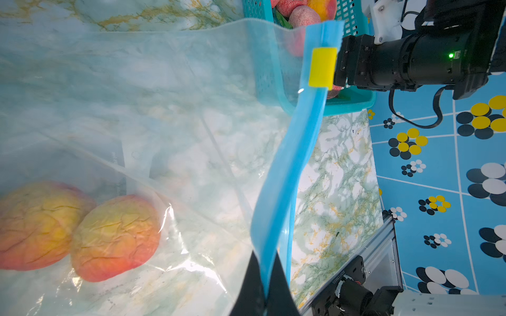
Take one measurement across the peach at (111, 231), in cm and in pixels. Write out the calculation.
Physical span ≈ 7.1 cm
Opposite edges: (100, 204), (127, 270)
Span in pixels = √((127 - 100)² + (270 - 204)²) = 71 px
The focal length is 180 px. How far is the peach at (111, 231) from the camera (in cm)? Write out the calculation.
Distance from the camera = focal length × physical span / span in pixels = 180 × 7.1 / 71 = 18.0 cm
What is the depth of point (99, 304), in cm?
20.7
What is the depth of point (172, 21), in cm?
26.4
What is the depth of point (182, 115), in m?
0.27
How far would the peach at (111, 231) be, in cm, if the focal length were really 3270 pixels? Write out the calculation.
Distance from the camera = focal length × physical span / span in pixels = 3270 × 7.1 / 71 = 327.0 cm
